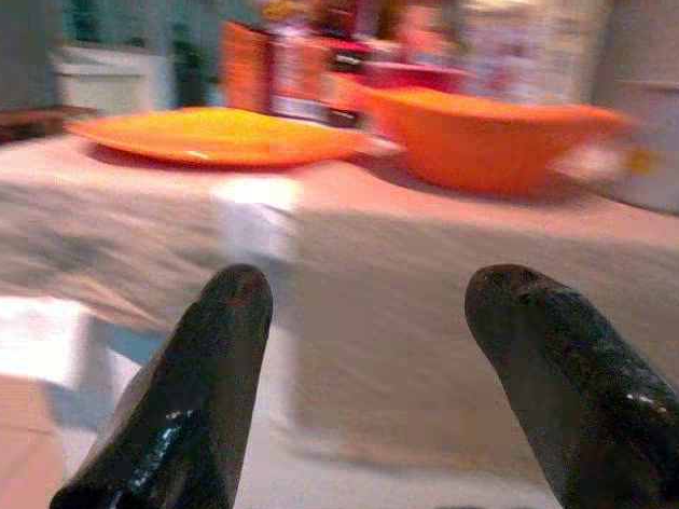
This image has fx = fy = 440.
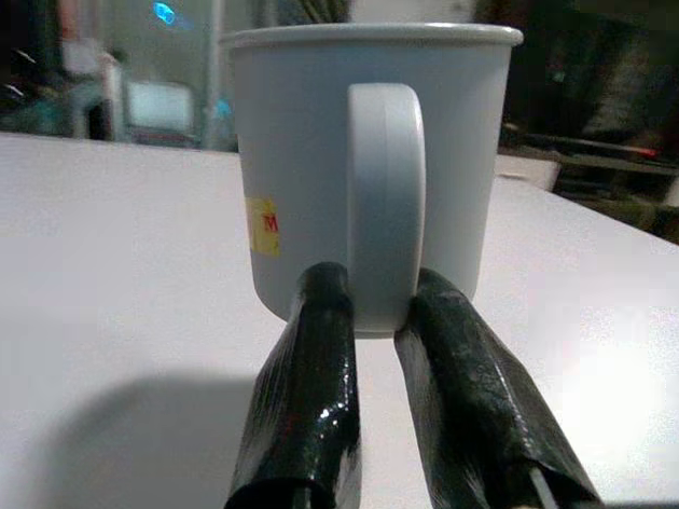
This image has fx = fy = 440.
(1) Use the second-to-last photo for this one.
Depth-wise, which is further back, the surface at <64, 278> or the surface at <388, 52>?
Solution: surface at <388, 52>
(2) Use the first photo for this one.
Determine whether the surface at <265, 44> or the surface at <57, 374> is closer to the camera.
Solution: surface at <57, 374>
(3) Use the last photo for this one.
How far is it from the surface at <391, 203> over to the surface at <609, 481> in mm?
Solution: 210
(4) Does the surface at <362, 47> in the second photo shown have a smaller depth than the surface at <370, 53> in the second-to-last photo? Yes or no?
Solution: yes
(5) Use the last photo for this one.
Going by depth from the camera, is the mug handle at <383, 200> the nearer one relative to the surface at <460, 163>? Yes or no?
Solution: yes
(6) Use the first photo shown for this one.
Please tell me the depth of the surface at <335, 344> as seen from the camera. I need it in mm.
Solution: 291
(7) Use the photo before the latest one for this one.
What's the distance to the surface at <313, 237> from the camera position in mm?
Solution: 256
